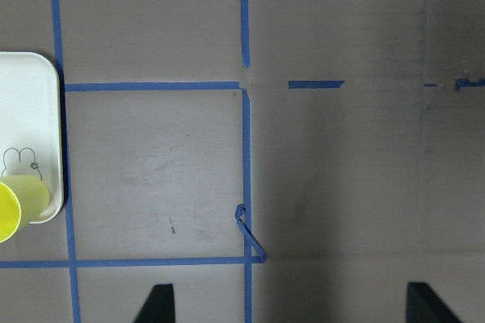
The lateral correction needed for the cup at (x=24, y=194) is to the left.
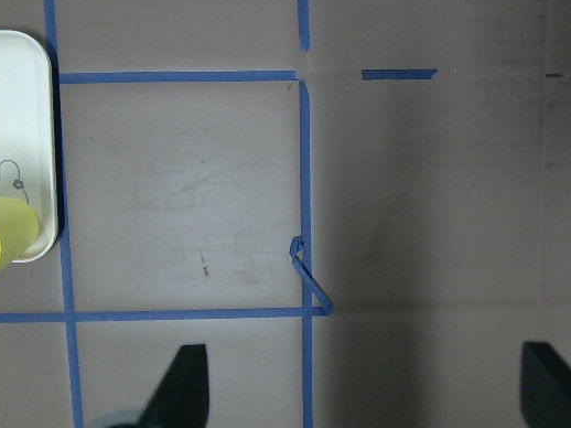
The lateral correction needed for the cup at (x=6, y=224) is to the left.
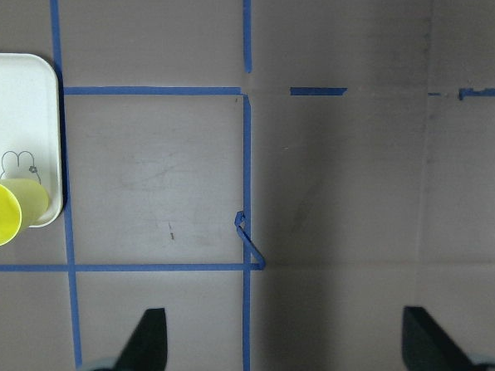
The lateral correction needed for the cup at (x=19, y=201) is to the left.
